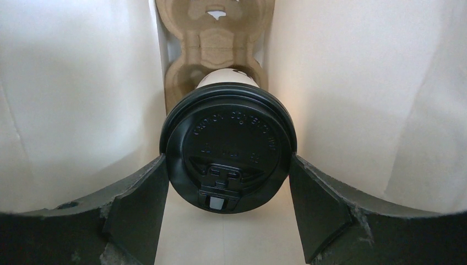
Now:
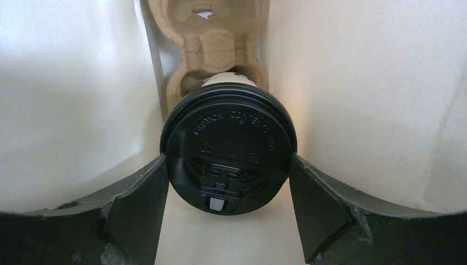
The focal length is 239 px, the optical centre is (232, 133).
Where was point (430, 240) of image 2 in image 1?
on the gripper
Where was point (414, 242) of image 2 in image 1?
on the gripper
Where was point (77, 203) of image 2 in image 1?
on the gripper
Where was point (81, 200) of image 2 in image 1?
on the gripper
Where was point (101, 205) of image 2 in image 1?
on the gripper
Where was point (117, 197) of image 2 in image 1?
on the gripper
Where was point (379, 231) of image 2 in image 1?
on the gripper
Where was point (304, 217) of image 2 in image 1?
on the gripper
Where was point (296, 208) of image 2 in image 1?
on the gripper
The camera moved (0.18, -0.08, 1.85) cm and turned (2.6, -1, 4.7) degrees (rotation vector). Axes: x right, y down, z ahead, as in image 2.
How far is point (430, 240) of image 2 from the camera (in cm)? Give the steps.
Match in image 1: it moves with the camera, so can't triangulate
Depth ≈ 4.7 cm
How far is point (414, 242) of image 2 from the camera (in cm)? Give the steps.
Match in image 1: it moves with the camera, so can't triangulate
Depth ≈ 5.1 cm
